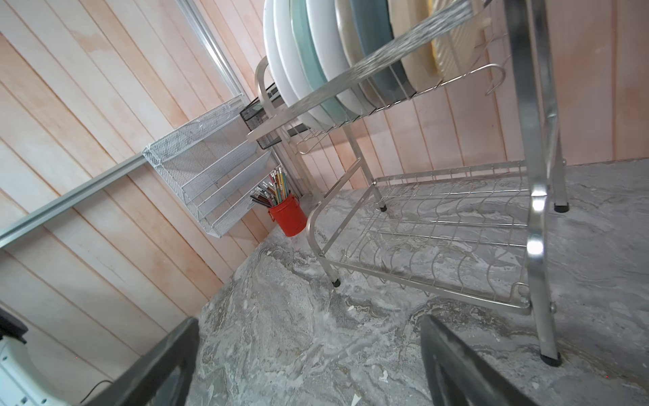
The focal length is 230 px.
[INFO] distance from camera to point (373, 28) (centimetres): 18
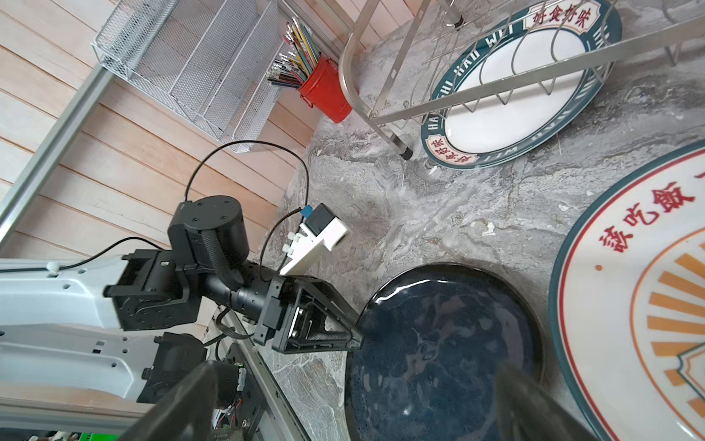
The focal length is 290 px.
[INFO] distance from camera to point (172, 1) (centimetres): 57
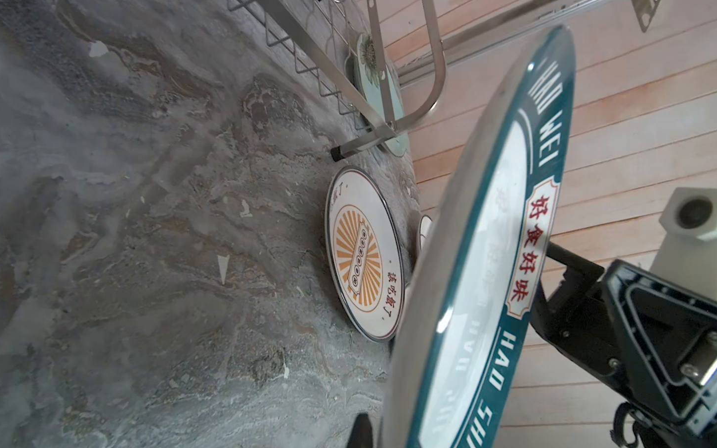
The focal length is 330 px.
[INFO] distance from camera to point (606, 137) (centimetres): 66
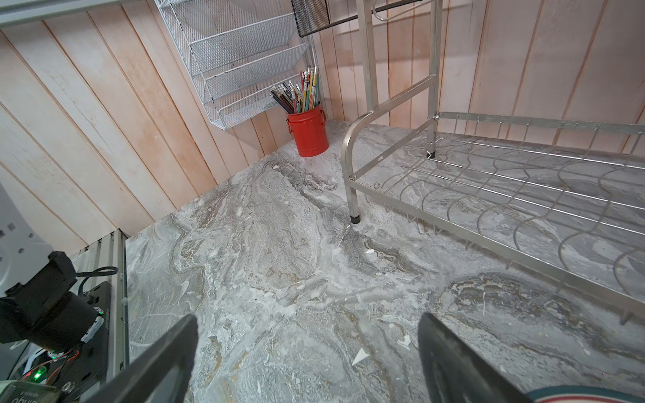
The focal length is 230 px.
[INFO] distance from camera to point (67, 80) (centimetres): 47
